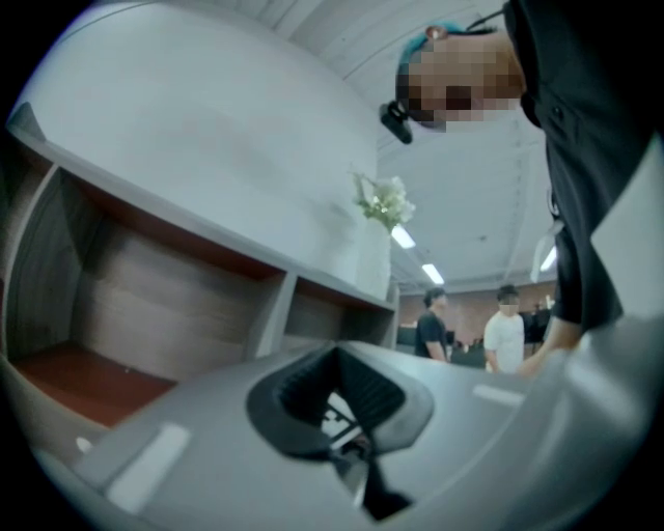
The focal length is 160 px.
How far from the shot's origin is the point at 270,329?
0.153 metres

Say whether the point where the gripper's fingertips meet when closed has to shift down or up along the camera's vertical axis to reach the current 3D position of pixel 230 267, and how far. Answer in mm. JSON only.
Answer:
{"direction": "up", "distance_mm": 51}

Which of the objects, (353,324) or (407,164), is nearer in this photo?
(353,324)

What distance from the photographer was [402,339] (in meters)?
2.053

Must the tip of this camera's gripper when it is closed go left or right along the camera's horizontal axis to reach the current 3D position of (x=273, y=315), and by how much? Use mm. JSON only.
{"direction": "left", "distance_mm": 71}

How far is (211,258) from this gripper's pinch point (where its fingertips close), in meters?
0.196

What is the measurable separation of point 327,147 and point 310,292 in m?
0.483

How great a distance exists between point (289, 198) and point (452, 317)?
5.119 meters

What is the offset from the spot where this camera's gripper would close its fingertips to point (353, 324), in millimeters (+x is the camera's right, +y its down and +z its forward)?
(43, 94, 267)

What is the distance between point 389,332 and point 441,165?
1.883m

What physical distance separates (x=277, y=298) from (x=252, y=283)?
11.4 centimetres

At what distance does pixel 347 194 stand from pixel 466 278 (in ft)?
16.017

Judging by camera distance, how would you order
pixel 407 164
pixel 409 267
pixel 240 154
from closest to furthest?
pixel 240 154, pixel 407 164, pixel 409 267

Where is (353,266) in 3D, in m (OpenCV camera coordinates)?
(0.059, 0.001, 0.451)

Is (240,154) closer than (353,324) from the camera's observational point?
Yes

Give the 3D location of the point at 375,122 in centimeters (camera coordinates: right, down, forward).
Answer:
(30.7, -104.2, 88.4)

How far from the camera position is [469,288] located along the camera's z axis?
348.9 centimetres

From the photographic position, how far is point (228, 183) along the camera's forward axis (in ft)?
0.798

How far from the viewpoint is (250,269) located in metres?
0.186

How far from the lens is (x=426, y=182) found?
1.547 meters

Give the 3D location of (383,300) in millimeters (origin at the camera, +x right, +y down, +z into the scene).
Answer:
(103, 71, 305)

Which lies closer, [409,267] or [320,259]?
[320,259]

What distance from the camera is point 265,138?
30.2cm

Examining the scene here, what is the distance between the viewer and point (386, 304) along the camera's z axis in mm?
292

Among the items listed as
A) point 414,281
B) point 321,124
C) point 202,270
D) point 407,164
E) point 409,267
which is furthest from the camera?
point 414,281

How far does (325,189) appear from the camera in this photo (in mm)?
419

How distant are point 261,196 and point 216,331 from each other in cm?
26.2
